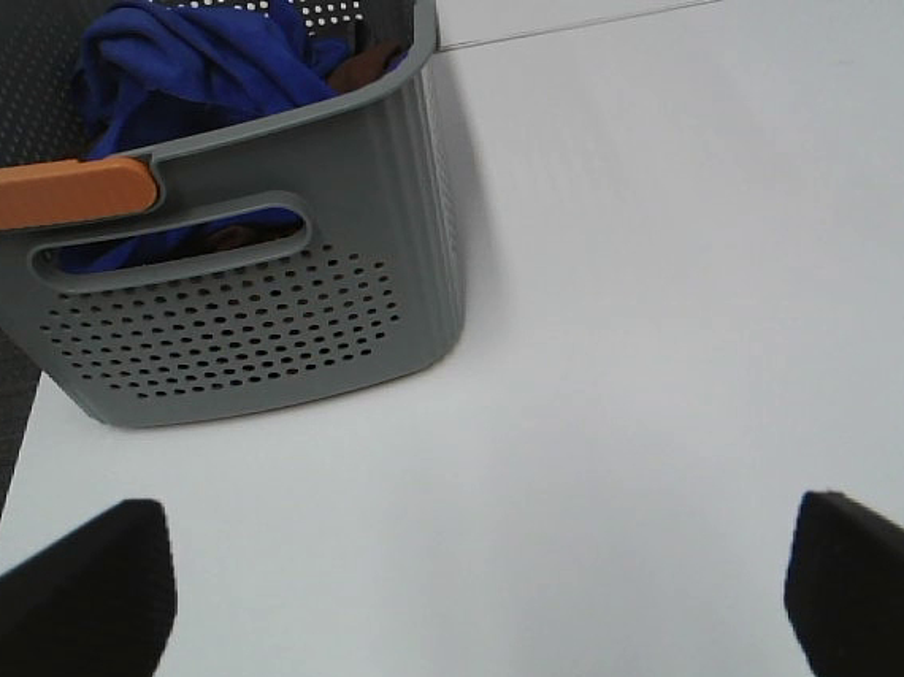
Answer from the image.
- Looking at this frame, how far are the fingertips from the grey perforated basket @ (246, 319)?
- The fingertips are 29.5 cm from the grey perforated basket @ (246, 319).
